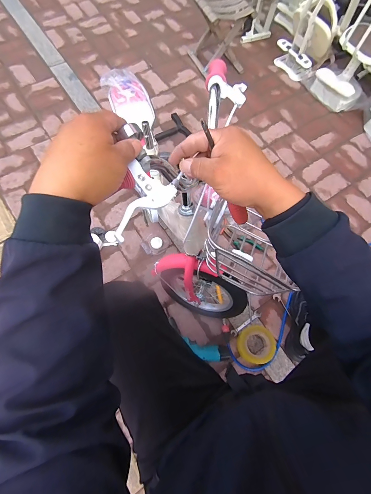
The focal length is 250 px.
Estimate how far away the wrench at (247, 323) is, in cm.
94.6
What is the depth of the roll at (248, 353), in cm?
90.0
